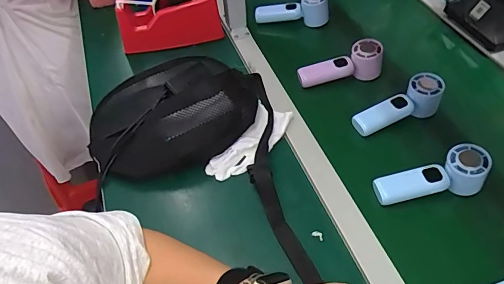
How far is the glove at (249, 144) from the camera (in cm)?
63.0
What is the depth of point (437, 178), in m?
0.53
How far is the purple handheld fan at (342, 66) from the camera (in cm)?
71.7
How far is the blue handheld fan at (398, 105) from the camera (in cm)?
64.4
